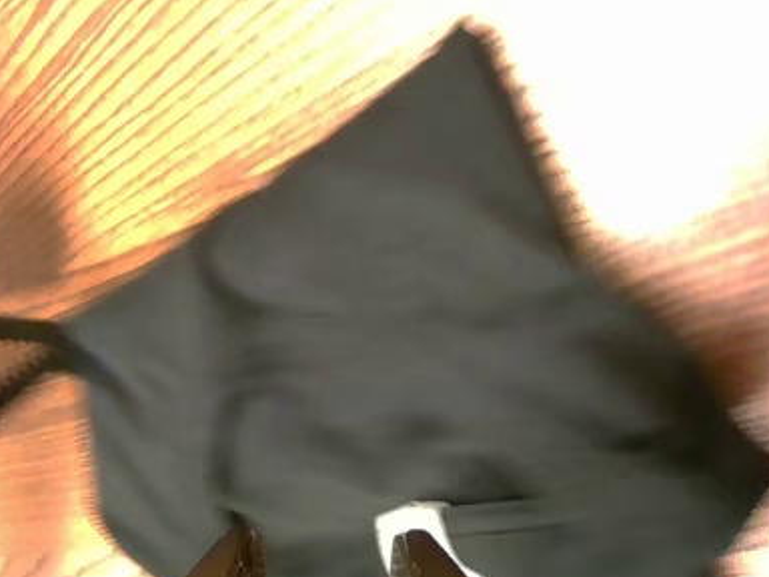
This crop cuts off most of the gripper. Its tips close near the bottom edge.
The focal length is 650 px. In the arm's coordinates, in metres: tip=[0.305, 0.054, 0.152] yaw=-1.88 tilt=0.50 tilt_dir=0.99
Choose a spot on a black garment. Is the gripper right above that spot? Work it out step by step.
Black garment: pixel (373, 355)
Going straight down, the gripper lands at: (537, 303)
Offset right in the picture ≈ -0.063 m
Offset up in the picture ≈ -0.031 m
Picture right, in the arm's axes = (cos(yaw), sin(yaw)) = (cos(-1.88), sin(-1.88)) = (-0.304, -0.953)
Picture up, in the arm's axes = (-sin(yaw), cos(yaw)) = (0.953, -0.304)
Move = offset right × picture right + offset up × picture up = -0.063 × (-0.304, -0.953) + (-0.031) × (0.953, -0.304) = (-0.010, 0.069) m
Goal = tip + move = (0.305, 0.054) + (-0.010, 0.069) = (0.295, 0.123) m
Length of the move = √((-0.010)² + 0.069²) = 0.070 m
Lined up (within 0.02 m)? 0.070 ≥ 0.02, so no
